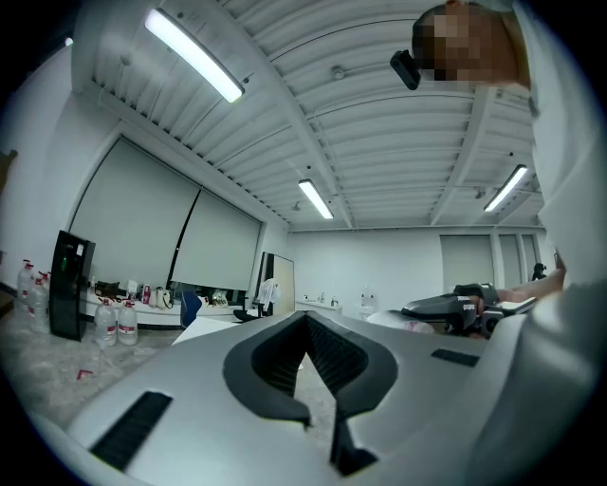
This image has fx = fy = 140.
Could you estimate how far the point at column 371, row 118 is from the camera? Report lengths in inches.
Approximately 49.2 inches.
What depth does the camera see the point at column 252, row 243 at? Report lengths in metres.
Approximately 3.711 metres.
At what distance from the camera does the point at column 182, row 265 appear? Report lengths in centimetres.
Looks like 216.3 centimetres.
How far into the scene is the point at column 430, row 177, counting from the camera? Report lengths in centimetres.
Around 179.2 centimetres.
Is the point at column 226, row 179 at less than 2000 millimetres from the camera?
Nope
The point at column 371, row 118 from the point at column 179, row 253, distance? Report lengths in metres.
My estimate is 3.564 metres.
